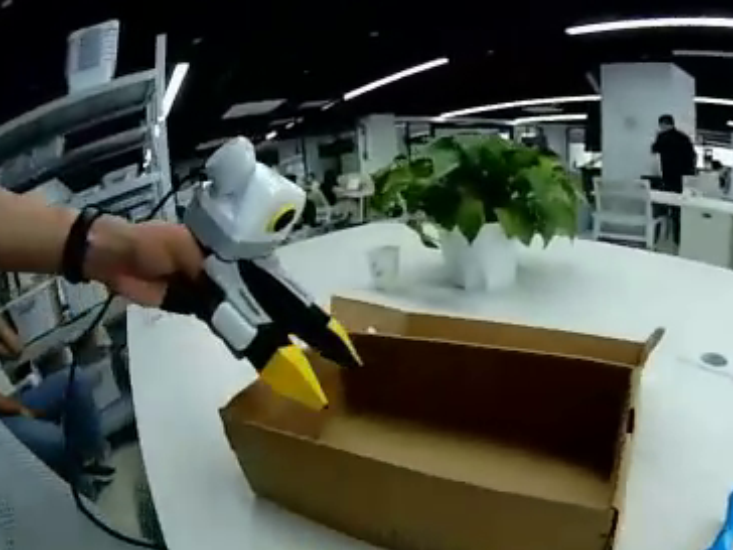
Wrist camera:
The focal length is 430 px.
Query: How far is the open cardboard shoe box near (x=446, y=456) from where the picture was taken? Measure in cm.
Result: The camera is 33.0 cm from the open cardboard shoe box near (x=446, y=456).
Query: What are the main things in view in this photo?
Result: An open cardboard box, a potted plant, a small white cup, a white table and a hand holding a gripper with yellow tips are in view.
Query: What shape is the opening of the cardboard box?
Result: Roughly rectangular
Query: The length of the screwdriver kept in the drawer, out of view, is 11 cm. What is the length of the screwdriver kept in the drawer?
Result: The screwdriver in the drawer is 11 cm long.
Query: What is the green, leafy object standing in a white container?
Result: A potted plant
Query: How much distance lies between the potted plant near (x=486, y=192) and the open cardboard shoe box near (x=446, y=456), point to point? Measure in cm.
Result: Roughly 48.4 cm in a straight line.
